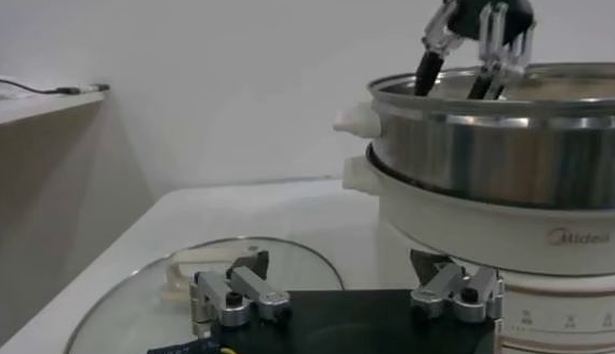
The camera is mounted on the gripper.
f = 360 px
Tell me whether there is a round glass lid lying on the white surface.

Yes, there is.

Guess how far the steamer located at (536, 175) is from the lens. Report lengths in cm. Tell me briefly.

Close to 22.9 centimetres.

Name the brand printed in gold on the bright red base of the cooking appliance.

The base is white, not red; the brand is Midea.

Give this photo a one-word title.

Cookware

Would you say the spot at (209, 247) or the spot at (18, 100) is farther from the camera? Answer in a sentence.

The farther one is the spot at (18, 100).

